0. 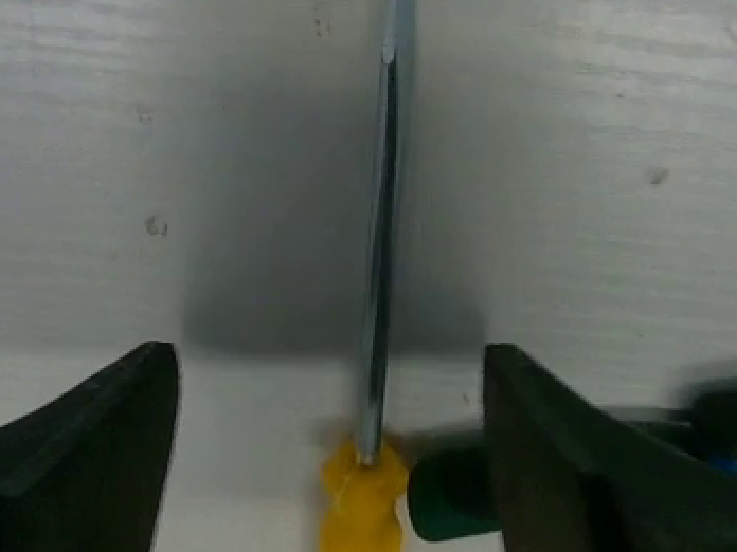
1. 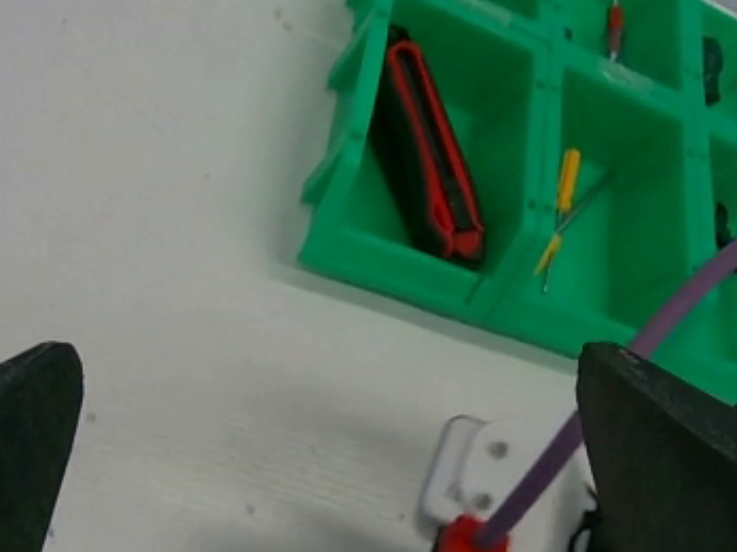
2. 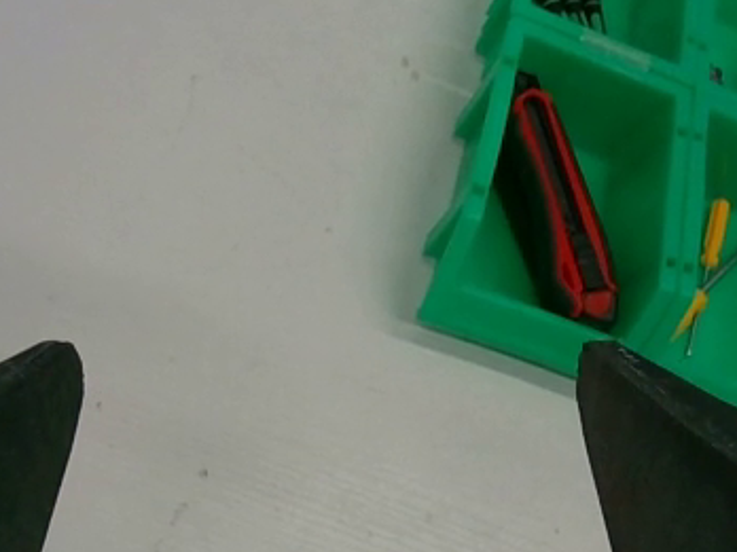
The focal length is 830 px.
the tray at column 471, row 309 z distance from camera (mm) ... 433
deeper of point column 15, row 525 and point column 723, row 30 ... point column 723, row 30
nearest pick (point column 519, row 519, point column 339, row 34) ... point column 519, row 519
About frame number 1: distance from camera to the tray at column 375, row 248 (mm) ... 453
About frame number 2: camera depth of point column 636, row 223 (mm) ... 478
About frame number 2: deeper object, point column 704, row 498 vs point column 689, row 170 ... point column 689, row 170
